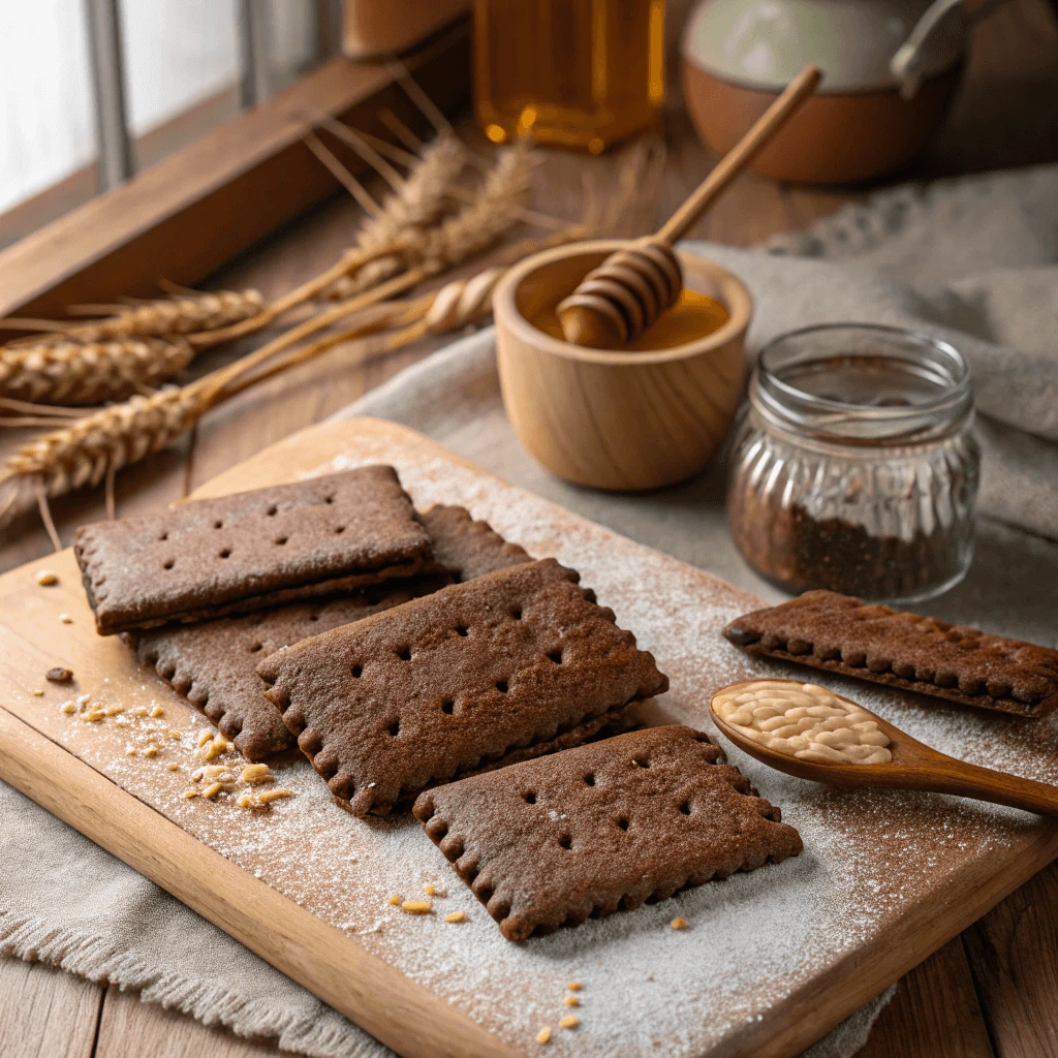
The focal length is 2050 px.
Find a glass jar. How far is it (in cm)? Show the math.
Location: (857, 465)
Edge pixels: (854, 324), (862, 598)
Size in pixels = sqrt((862 - 854)^2 + (598 - 324)^2) = 274 px
Actual size: about 7.7 cm
Depth = focal length * actual size / size in pixels = 2050 * 7.7 / 274 = 57.6 cm
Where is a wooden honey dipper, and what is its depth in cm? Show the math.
Location: (654, 254)
Edge pixels: (578, 343), (817, 68)
Size in pixels = sqrt((817 - 578)^2 + (343 - 68)^2) = 364 px
Actual size: about 10.8 cm
Depth = focal length * actual size / size in pixels = 2050 * 10.8 / 364 = 60.8 cm
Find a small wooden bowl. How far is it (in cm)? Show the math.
Location: (616, 387)
Edge pixels: (497, 337), (730, 422)
Size in pixels = sqrt((730 - 497)^2 + (422 - 337)^2) = 248 px
Actual size: about 7.4 cm
Depth = focal length * actual size / size in pixels = 2050 * 7.4 / 248 = 61.2 cm
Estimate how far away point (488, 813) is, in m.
0.482
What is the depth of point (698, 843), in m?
0.479
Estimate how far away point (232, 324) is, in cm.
72.8
